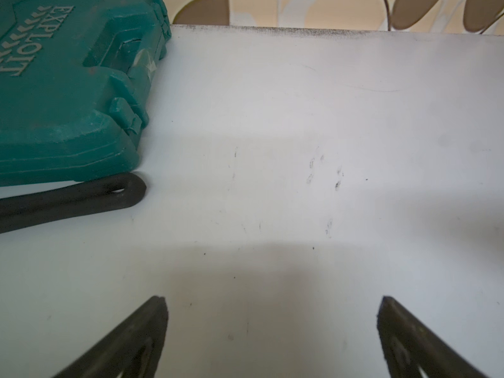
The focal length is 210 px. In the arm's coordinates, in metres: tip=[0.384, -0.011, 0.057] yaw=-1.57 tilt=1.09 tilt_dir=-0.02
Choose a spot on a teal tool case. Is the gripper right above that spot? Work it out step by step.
Teal tool case: pixel (64, 56)
Spot straight below the gripper: (269, 318)
Offset right in the image ≈ -0.177 m
Offset up in the image ≈ 0.172 m
Image right, in the arm's axes = (cos(yaw), sin(yaw)) = (cos(-1.57), sin(-1.57)) = (0.001, -1.000)
Image up, in the arm's axes = (-sin(yaw), cos(yaw)) = (1.000, 0.001)
Move = offset right × image right + offset up × image up = -0.177 × (0.001, -1.000) + 0.172 × (1.000, 0.001) = (0.172, 0.177) m
New position = tip + move = (0.384, -0.011) + (0.172, 0.177) = (0.556, 0.166) m
Length of the move = √(0.172² + 0.177²) = 0.247 m
Lined up (within 0.02 m)? 0.247 ≥ 0.02, so no
